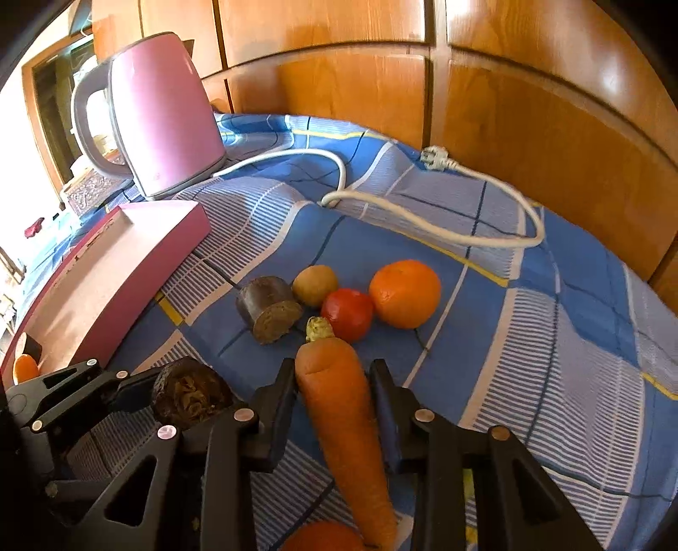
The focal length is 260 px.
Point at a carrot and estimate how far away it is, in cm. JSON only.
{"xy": [330, 375], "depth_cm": 10.0}
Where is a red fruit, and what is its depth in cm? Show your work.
Pixel: (347, 308)
Edges: (322, 306), (371, 322)
Size in pixels = sqrt((371 - 322)**2 + (322 - 306)**2) = 52 px
Actual size ~ 2.8 cm
Depth = focal length * actual size / size in pixels = 260 * 2.8 / 52 = 14.0 cm
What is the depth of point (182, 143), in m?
0.247
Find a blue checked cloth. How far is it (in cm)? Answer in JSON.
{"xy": [549, 341], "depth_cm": 12.1}
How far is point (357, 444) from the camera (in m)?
0.090
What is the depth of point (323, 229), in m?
0.188
